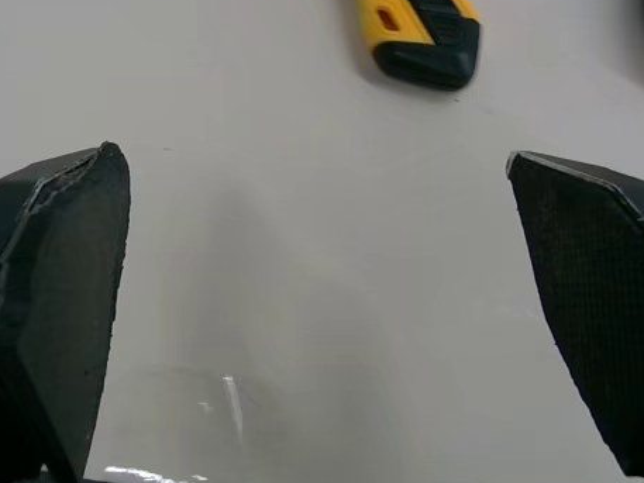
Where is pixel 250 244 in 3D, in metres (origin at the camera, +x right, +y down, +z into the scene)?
(-0.020, 0.001, 0.149)

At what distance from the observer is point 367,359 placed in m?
0.138

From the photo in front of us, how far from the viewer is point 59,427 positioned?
0.062 m

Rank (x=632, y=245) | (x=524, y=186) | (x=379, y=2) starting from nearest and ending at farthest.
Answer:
1. (x=632, y=245)
2. (x=524, y=186)
3. (x=379, y=2)

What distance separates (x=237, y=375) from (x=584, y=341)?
8.5 cm

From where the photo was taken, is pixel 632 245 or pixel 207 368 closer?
pixel 632 245

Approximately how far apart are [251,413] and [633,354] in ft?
0.296

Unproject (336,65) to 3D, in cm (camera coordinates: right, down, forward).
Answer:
(0.5, -5.9, 18.4)

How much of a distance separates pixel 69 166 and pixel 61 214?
0.46 inches

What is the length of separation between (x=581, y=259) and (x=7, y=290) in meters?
0.071

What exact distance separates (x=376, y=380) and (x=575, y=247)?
69mm

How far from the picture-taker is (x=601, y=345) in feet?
0.242

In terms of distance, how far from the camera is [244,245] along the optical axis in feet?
0.488

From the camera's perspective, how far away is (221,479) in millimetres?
128

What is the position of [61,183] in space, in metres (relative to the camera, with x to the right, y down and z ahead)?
(-0.033, -0.007, 0.067)

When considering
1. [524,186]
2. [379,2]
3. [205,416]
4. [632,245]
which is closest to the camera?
[632,245]

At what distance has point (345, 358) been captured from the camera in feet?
0.456

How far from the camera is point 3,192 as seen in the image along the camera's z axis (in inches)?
2.52

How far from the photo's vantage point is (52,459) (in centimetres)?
6.2

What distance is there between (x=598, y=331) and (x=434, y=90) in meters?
0.123

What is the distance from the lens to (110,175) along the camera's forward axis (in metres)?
0.084

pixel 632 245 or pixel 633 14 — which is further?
pixel 633 14
